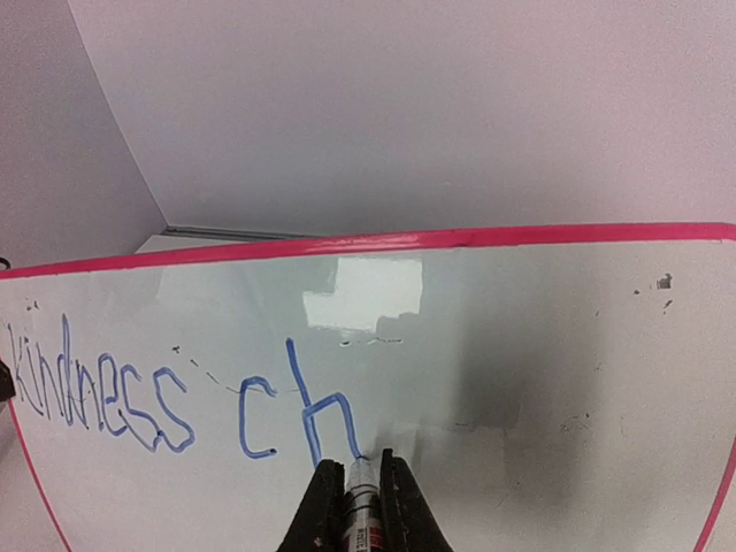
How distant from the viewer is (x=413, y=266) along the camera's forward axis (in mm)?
132

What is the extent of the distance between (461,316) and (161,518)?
19.8 centimetres

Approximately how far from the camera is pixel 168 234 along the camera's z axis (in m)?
0.803

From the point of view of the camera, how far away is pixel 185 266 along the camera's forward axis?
15.1cm

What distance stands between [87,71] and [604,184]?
2.861 feet

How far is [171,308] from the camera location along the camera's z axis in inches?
6.13

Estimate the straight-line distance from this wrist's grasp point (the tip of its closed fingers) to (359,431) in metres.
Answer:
0.051

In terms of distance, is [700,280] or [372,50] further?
[372,50]

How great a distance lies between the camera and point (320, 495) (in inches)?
2.89

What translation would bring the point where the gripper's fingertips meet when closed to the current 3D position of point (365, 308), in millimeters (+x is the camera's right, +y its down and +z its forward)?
(0, -40, 44)

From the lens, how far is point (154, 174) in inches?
28.47

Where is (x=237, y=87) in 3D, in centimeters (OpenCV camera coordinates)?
(-17.5, -27.3, 50.8)

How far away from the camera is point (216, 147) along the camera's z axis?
23.92 inches

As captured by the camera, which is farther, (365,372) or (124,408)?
(124,408)

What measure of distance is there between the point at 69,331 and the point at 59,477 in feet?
0.417

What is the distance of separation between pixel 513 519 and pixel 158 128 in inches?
29.72

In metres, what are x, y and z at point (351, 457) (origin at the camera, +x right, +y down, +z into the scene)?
(-0.003, 0.071, 0.147)

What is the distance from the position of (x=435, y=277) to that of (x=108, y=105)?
0.799 metres

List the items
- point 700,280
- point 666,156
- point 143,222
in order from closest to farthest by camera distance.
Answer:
point 700,280 → point 666,156 → point 143,222

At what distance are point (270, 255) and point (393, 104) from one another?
1.206 ft

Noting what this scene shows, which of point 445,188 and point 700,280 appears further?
point 445,188

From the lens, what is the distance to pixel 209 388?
0.514ft

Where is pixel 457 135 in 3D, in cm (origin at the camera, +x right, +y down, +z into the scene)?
(11.5, -16.8, 43.8)

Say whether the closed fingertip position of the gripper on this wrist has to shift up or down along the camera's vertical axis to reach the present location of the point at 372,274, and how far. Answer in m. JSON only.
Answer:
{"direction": "up", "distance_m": 0.052}

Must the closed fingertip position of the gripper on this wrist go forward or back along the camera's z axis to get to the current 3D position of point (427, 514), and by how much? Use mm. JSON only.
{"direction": "back", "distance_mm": 27}

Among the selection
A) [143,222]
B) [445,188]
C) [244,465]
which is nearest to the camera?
[244,465]

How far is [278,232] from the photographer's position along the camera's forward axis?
0.698m
